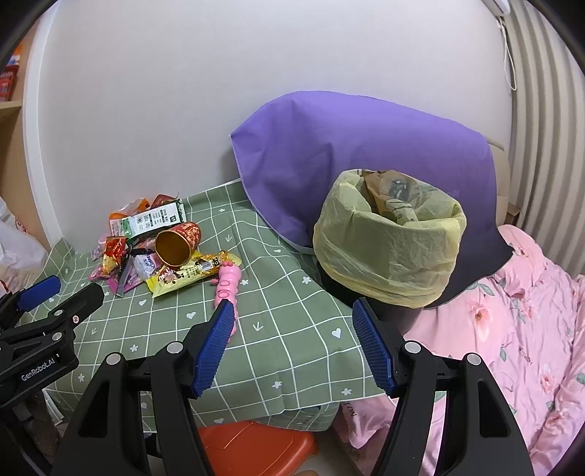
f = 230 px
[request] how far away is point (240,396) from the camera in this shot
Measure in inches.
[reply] Approximately 9.1 inches.
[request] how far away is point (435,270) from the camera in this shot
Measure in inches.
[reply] Approximately 10.5 inches.
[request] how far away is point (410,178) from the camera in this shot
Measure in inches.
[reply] Approximately 14.8 inches.
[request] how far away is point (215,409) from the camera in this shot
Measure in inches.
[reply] Approximately 8.8 inches.
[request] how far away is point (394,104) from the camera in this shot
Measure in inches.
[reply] Approximately 20.7 inches.
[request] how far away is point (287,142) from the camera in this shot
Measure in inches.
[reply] Approximately 17.7 inches.
